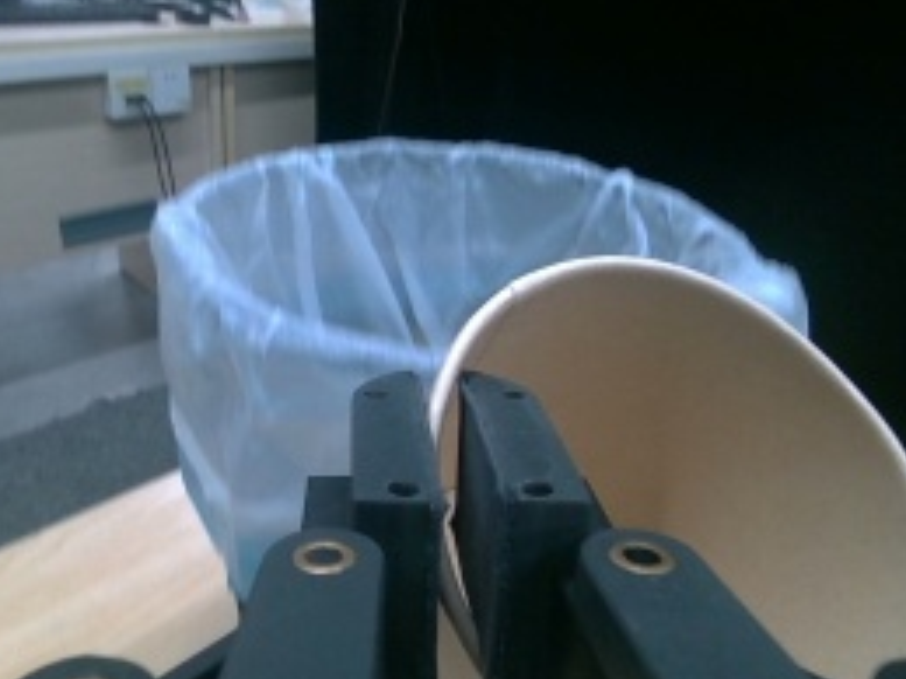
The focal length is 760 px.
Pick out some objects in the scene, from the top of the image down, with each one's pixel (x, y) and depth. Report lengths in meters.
white power outlet: [166, 89], 1.497 m
trash bin with plastic liner: [288, 281], 0.386 m

